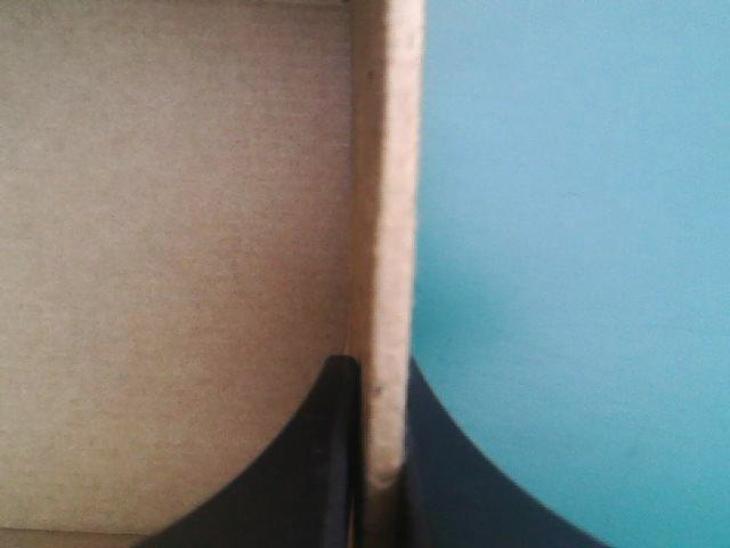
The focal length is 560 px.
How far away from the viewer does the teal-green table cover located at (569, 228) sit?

Roughly 17.7 cm.

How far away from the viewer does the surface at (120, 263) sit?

Roughly 17.6 cm.

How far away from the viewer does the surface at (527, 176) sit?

Roughly 17.5 cm.

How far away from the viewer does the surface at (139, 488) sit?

Roughly 18.5 cm.

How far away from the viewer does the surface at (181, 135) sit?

Roughly 17.1 cm.

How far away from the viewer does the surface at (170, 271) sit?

Roughly 17.7 cm.

